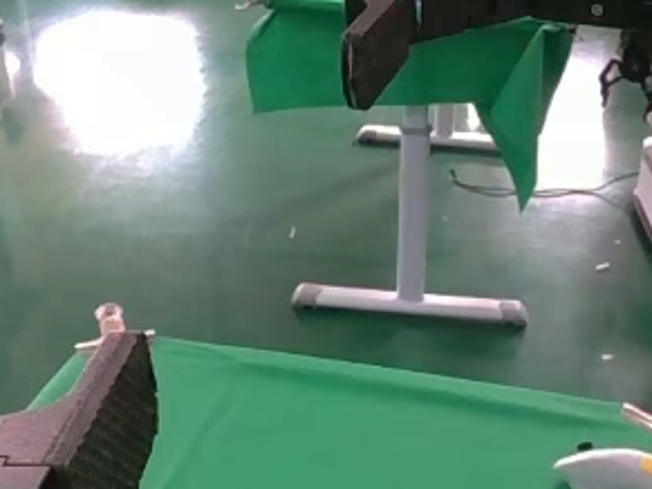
1. Which is nearest the camera out of the point at column 550, row 476 and the point at column 292, row 268?
Weighing the point at column 550, row 476 against the point at column 292, row 268 for camera distance, the nearer is the point at column 550, row 476.
2. So how far away from us is the point at column 77, row 10 in this picture? Round it.
The scene depth at the point at column 77, row 10 is 4.2 meters.
3. Depth to the point at column 128, row 238, please. Round it.
The depth of the point at column 128, row 238 is 2.6 meters.
4. The point at column 520, row 86 — depth? Round it.
The point at column 520, row 86 appears at a camera distance of 1.7 meters.
5. Distance between the point at column 550, row 476 and the point at column 77, row 10 please
Round it.
The point at column 550, row 476 and the point at column 77, row 10 sit about 3.8 meters from each other.
6. From this vantage point, how far off is the point at column 236, row 256? Round it.
The distance from the camera to the point at column 236, row 256 is 2.5 meters.
7. Does the point at column 106, row 290 lie beyond 5 meters of the camera? Reply YES or NO.
NO
